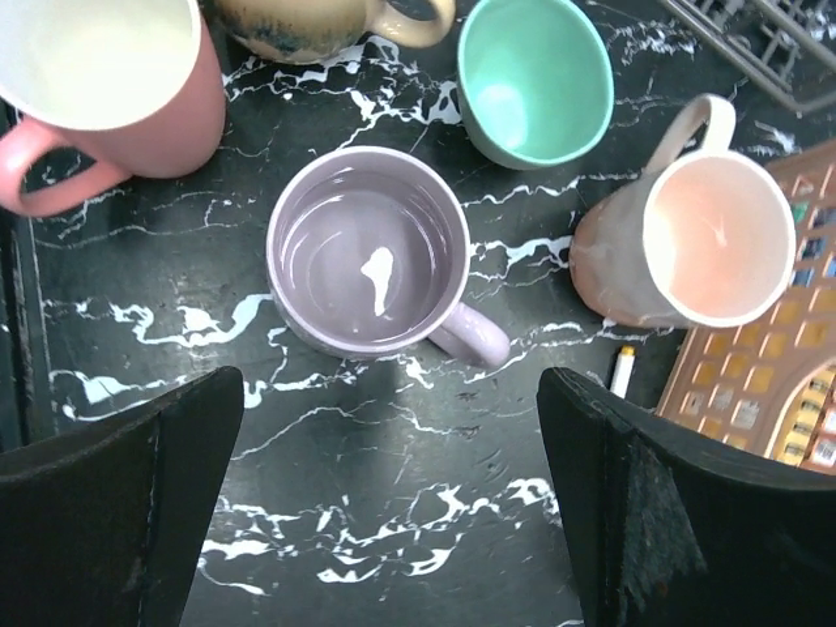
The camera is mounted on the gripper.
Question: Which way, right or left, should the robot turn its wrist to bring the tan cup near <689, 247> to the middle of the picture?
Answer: right

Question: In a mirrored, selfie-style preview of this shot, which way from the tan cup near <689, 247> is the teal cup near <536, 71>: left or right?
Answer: right

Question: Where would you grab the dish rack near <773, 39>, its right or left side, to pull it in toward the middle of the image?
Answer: left

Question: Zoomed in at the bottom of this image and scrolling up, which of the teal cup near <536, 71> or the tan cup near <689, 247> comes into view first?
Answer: the tan cup

